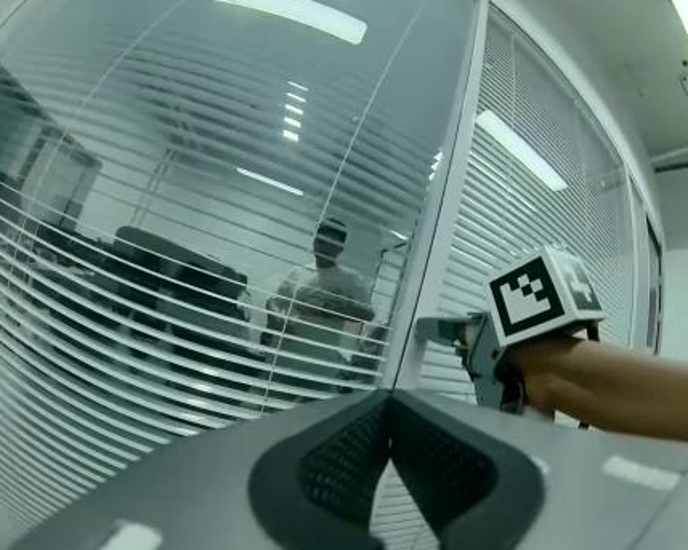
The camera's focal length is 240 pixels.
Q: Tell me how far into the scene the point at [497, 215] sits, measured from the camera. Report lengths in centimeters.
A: 42.0 cm
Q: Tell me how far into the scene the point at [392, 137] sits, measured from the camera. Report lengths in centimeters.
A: 36.3 cm
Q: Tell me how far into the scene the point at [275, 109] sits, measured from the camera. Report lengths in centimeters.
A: 31.7 cm
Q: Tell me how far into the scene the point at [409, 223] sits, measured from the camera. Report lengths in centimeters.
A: 35.9 cm
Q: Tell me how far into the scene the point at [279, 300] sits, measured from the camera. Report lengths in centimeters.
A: 30.4 cm
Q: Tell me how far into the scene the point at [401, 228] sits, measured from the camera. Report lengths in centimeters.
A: 35.5 cm
